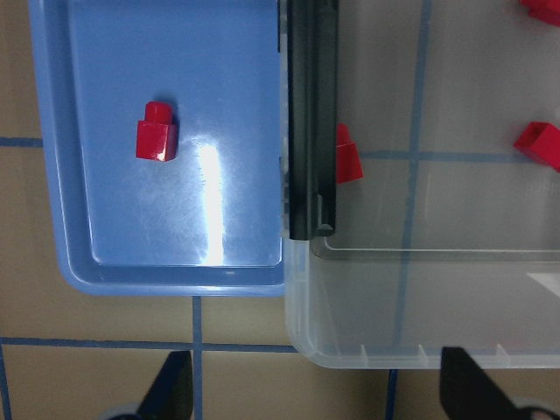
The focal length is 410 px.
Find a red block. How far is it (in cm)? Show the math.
Location: (156, 135)
Endpoints: (155, 159), (159, 102)
Apparent span = sqrt((159 - 155)**2 + (159 - 102)**2) = 57 px
Real span ~ 5.8 cm
Distance from the camera = focal length * real span / apparent span = 410 * 5.8 / 57 = 41.7 cm
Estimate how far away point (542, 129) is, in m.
0.41
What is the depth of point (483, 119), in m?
0.43
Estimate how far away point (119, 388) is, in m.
0.50
